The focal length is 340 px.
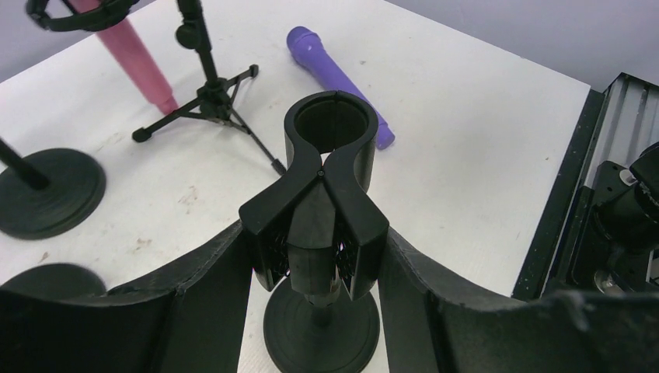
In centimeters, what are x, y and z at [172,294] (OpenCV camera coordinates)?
(-3.3, 2.2, 7.1)

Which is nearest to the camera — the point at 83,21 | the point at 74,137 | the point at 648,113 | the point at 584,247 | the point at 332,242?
the point at 332,242

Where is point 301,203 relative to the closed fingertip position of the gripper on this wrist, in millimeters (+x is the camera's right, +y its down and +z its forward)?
(-4, -12, -30)

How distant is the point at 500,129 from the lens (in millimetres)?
472

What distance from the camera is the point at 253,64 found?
494mm

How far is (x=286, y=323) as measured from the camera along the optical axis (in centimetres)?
31.3

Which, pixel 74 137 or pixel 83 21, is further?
pixel 74 137

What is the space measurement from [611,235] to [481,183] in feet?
0.486

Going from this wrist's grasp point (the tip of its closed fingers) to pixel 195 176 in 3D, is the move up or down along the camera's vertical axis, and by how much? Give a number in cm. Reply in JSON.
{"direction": "up", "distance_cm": 3.5}

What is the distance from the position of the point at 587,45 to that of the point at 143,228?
707 mm

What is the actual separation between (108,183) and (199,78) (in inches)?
7.88

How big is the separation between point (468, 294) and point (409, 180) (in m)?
0.356

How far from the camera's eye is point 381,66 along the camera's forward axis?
20.87 inches

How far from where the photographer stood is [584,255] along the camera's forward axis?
1.221ft

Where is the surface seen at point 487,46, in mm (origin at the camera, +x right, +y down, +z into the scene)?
(275, -248, 573)

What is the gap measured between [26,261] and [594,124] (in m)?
0.741

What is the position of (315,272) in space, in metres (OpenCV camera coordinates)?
(-0.004, 0.029, 0.118)

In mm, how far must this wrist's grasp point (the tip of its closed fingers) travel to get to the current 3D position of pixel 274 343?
202

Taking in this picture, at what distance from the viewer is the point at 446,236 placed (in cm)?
38.2

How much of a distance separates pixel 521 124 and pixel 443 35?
0.217 metres

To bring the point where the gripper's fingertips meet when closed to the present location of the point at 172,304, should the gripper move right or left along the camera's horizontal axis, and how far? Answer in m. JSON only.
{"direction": "left", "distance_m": 0.027}

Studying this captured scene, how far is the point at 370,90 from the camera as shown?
499 mm

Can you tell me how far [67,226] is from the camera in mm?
357

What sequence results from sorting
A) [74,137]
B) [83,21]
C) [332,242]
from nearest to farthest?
[332,242] → [83,21] → [74,137]

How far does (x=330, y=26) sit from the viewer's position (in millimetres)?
579

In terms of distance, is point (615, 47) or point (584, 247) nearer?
point (584, 247)

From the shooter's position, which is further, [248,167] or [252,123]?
[252,123]
